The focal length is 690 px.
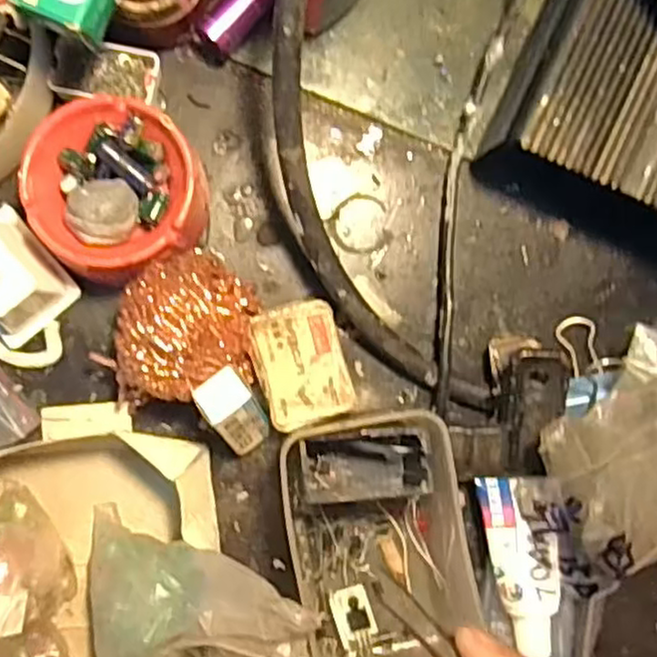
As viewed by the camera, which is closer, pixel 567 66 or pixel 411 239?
pixel 567 66

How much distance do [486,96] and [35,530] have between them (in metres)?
0.303

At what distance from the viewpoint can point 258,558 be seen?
35.3 cm

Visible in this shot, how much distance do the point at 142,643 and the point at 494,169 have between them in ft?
0.890

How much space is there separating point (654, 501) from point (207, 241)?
0.233 meters

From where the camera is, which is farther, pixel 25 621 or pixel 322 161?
pixel 322 161

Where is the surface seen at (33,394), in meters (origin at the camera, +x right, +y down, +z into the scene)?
(-0.147, 0.032, 0.335)

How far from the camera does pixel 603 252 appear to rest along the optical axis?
36.9 cm

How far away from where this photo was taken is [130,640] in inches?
11.50

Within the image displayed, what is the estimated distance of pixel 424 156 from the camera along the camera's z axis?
1.174ft

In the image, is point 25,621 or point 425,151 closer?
point 25,621

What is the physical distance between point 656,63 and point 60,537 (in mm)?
346

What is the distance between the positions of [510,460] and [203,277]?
0.165 meters

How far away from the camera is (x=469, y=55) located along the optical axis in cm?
35.4

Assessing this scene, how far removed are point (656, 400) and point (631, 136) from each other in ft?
0.365

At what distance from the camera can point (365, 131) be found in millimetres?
354

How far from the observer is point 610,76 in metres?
0.307

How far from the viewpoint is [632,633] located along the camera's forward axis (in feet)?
1.240

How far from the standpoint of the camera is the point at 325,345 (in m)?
0.331

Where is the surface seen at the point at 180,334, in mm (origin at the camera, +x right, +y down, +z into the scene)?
(-64, 1, 293)

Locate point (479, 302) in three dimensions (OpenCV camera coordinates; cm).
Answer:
(7.4, -1.5, 36.3)
